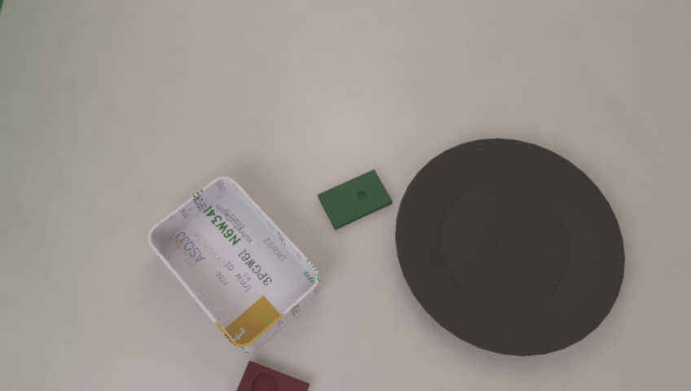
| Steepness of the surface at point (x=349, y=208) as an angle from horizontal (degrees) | 0 degrees |
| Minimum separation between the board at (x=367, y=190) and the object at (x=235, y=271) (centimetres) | 6 centimeters |
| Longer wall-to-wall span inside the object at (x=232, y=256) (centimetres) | 17 centimeters |
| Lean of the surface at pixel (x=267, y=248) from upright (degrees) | 90 degrees |
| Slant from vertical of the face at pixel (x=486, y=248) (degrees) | 90 degrees |
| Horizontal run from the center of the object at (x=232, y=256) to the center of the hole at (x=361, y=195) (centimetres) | 17 centimeters |
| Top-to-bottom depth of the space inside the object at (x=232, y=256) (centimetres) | 4 centimeters |
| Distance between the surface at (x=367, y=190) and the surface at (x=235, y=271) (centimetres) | 19 centimeters |
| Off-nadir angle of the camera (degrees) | 23 degrees |
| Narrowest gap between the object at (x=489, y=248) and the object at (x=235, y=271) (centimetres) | 9 centimeters |
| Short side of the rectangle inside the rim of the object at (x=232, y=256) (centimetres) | 11 centimeters |
